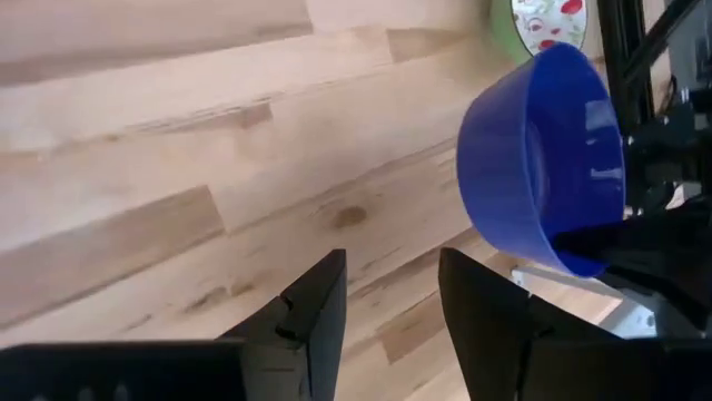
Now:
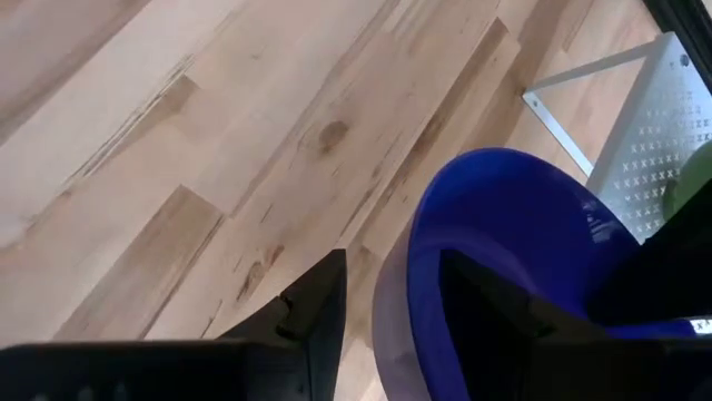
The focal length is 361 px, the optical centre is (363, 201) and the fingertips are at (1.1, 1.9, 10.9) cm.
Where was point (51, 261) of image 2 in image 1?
[54, 185]
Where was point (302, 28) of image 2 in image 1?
[376, 122]
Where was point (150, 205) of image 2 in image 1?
[170, 187]
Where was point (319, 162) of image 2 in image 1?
[326, 232]
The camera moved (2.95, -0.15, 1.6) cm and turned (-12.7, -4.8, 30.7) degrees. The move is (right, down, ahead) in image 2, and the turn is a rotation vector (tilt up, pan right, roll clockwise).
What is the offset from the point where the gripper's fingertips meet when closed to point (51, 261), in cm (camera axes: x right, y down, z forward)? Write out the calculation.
In image 1: (54, 185)
Lens distortion: small
With the camera's turn undone = (54, 185) rotated by (12.7, 4.8, -30.7) degrees = (118, 253)
Parallax in x = 118 - 51 = 67 px
Pixels from centre = 118 - 363 = -245 px
Depth = (focal length * move right - pixels from centre * move ahead) / parallax = (361 * 2.95 - (-245) * 1.6) / 67 = (1064.95 - (-392)) / 67 = 1456.95 / 67 = 21.7 cm
Right of the camera: about -19.0 cm
Down from the camera: about 3.6 cm
Offset = (right, down, depth) - fingertips = (-19.0, 3.6, 21.7) - (1.1, 1.9, 10.9) = (-20.1, 1.7, 10.8) cm
Between the fingers? no
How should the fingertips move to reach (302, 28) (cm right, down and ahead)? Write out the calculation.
In image 1: (376, 122)
Lens distortion: small
With the camera's turn undone = (376, 122) rotated by (12.7, 4.8, -30.7) degrees = (339, 33)
Parallax in x = 339 - 302 = 37 px
Pixels from centre = 339 - 363 = -24 px
Depth = (focal length * move right - pixels from centre * move ahead) / parallax = (361 * 2.95 - (-24) * 1.6) / 37 = (1064.95 - (-38.4)) / 37 = 1103.35 / 37 = 29.8 cm
Right of the camera: about -5.1 cm
Down from the camera: about -14.4 cm
Offset = (right, down, depth) - fingertips = (-5.1, -14.4, 29.8) - (1.1, 1.9, 10.9) = (-6.2, -16.3, 18.9) cm
Between the fingers? no
